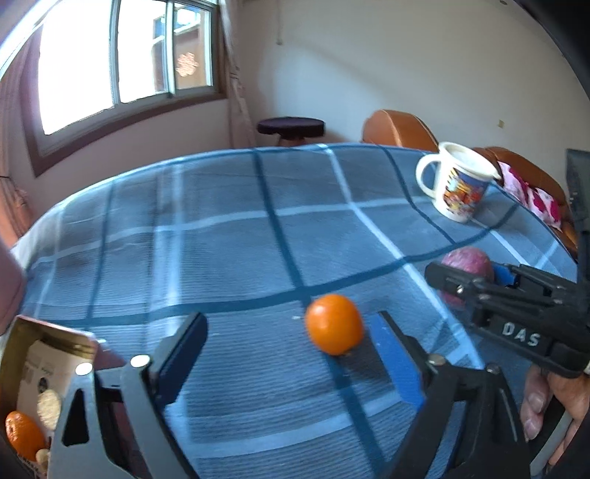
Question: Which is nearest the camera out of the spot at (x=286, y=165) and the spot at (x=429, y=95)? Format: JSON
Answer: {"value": "spot at (x=286, y=165)"}

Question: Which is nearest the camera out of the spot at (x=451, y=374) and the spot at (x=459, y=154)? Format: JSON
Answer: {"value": "spot at (x=451, y=374)"}

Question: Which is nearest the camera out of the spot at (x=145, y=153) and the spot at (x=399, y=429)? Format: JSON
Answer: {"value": "spot at (x=399, y=429)"}

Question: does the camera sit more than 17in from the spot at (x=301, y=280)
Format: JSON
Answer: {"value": false}

